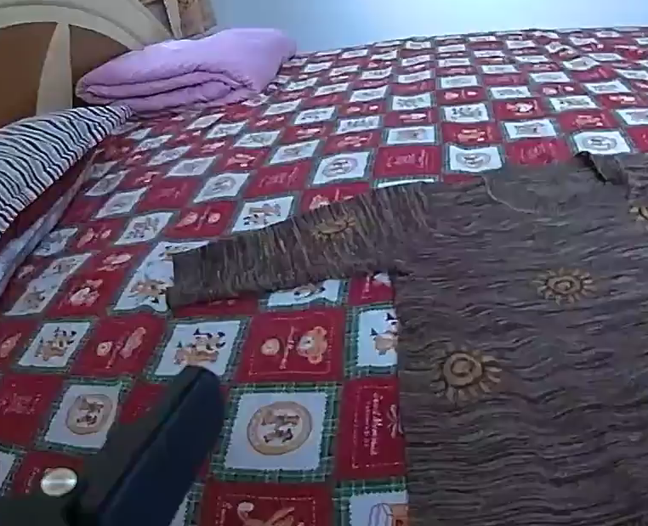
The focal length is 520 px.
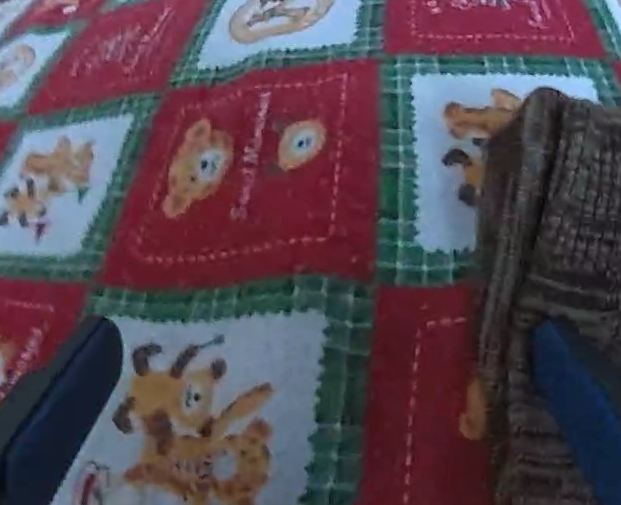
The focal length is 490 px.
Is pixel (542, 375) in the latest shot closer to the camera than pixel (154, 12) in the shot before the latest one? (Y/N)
Y.

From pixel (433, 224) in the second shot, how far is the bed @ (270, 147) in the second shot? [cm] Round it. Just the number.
7

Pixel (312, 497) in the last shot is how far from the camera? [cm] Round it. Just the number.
11

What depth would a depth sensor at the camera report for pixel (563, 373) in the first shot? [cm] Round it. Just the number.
35

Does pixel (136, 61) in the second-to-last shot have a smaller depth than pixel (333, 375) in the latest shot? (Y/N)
N.

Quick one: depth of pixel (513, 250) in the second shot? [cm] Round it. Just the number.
12

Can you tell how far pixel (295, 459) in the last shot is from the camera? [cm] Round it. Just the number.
11

